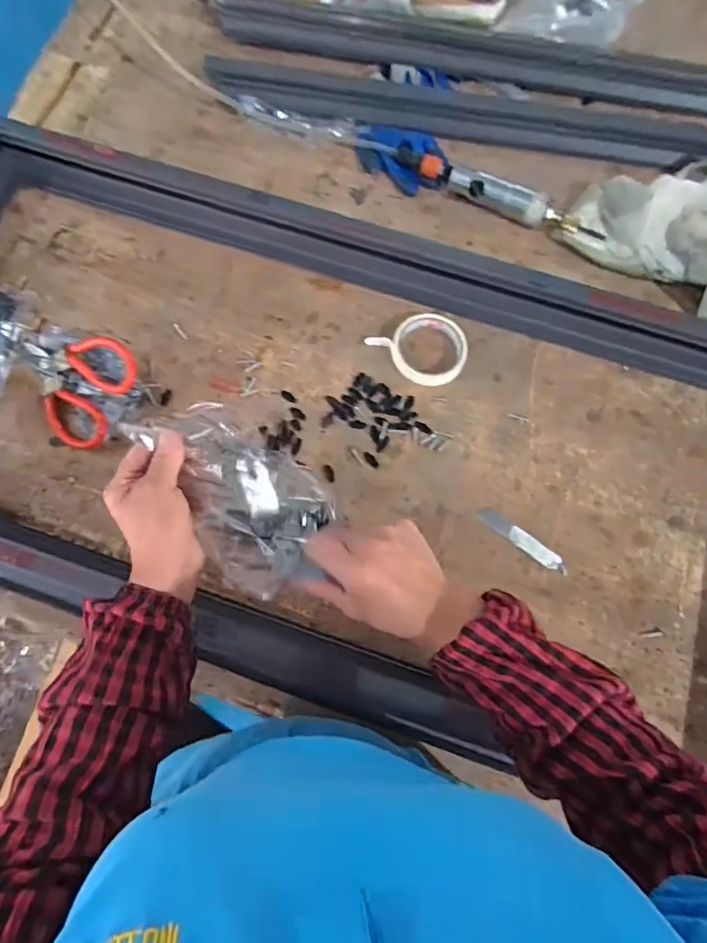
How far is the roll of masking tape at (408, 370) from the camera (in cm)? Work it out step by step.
Opposite edges: (363, 342), (468, 342)
True size parallel to the image plane ≈ 13.2 cm
Size in pixels = 468 - 363 = 105 px
Focal length ≈ 530 px
Depth = focal length · true size / size in pixels = 530 · 13.2 / 105 = 66.6 cm
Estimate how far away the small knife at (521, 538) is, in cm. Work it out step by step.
Opposite edges: (481, 510), (565, 572)
True size parallel to the image plane ≈ 12.1 cm
Size in pixels = √((565 - 481)² + (572 - 510)²) = 104 px
Depth = focal length · true size / size in pixels = 530 · 12.1 / 104 = 61.7 cm
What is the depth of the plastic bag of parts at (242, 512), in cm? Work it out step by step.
Opposite edges: (191, 406), (311, 579)
True size parallel to the image plane ≈ 17.8 cm
Size in pixels = √((311 - 191)² + (579 - 406)²) = 211 px
Depth = focal length · true size / size in pixels = 530 · 17.8 / 211 = 44.7 cm
